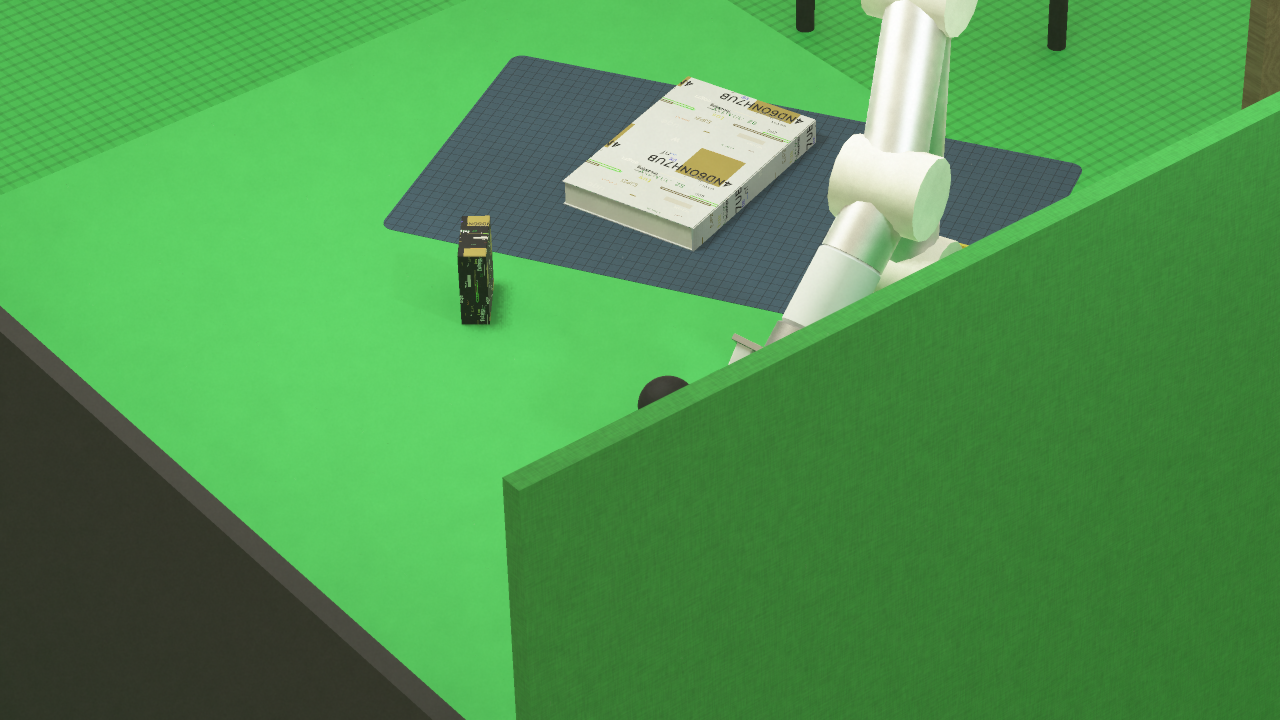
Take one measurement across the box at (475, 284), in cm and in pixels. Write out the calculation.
Real size ~ 10.5 cm
Endpoints: (472, 216), (478, 324)
Size in the image = sqrt((478 - 472)**2 + (324 - 216)**2) = 108 px
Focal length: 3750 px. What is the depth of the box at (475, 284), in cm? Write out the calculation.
Distance = focal length * real size / size in the image = 3750 * 10.5 / 108 = 364.6 cm
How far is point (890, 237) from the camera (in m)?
3.199
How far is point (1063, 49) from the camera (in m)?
5.617
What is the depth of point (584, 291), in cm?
370.9
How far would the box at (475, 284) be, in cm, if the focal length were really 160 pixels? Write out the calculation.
Distance = focal length * real size / size in the image = 160 * 10.5 / 108 = 15.6 cm
